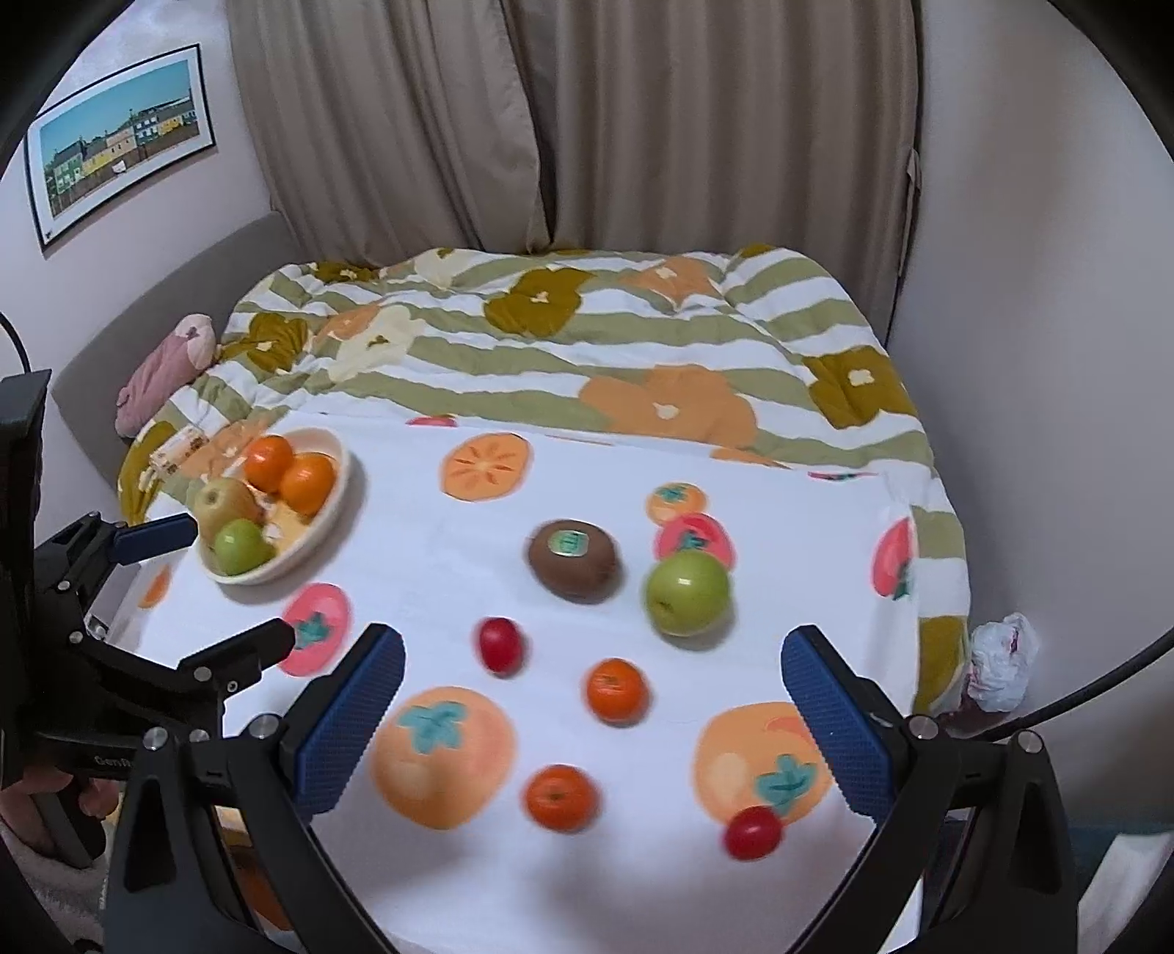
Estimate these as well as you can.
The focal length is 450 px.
For the green apple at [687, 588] versus the cloth at [430, 836] in the camera frame, the vertical direction is up.
Carrying the green apple to the cloth at [430, 836] means a horizontal move to the left in the frame.
